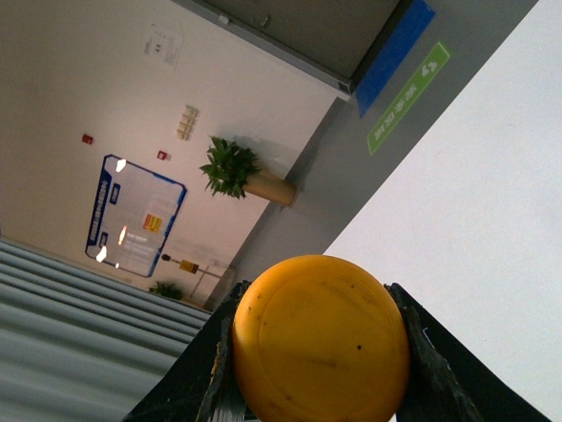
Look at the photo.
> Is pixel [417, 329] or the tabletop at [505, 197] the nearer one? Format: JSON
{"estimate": "pixel [417, 329]"}
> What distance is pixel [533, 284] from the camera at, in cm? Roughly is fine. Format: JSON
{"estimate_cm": 30}
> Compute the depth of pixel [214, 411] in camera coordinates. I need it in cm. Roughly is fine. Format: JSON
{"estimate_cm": 6}
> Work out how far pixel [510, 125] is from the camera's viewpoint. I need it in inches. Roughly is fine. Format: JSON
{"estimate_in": 16}
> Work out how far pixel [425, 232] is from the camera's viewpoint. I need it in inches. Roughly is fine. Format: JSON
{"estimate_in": 18}
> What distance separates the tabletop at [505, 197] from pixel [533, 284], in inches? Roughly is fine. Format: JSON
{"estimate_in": 4}
